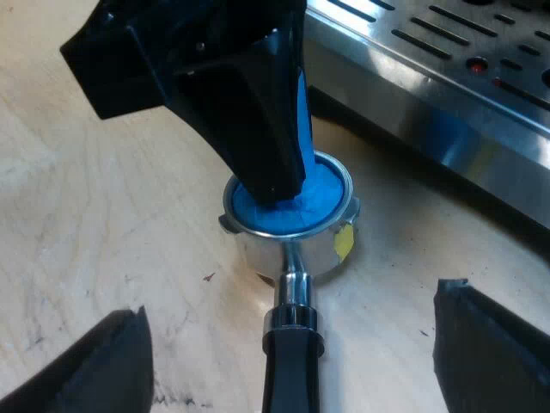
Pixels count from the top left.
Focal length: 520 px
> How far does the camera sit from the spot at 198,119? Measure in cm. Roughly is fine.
19cm
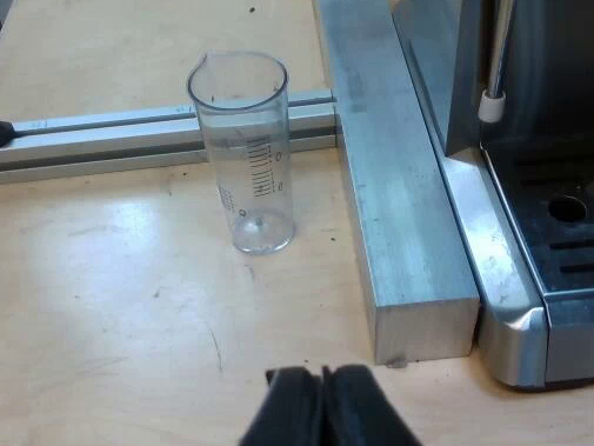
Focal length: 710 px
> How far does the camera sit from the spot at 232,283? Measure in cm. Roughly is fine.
43cm
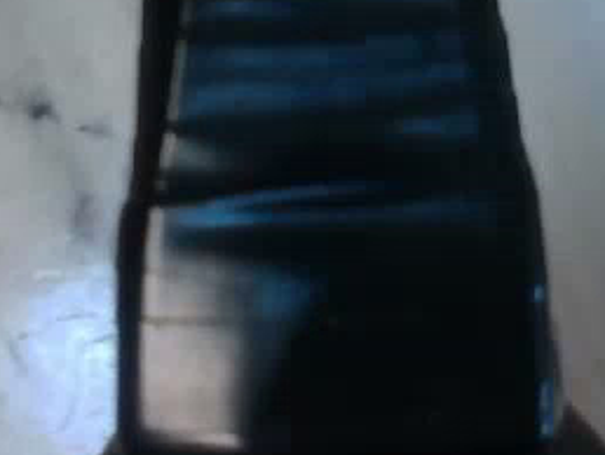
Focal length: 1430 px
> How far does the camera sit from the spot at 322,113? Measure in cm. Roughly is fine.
9cm
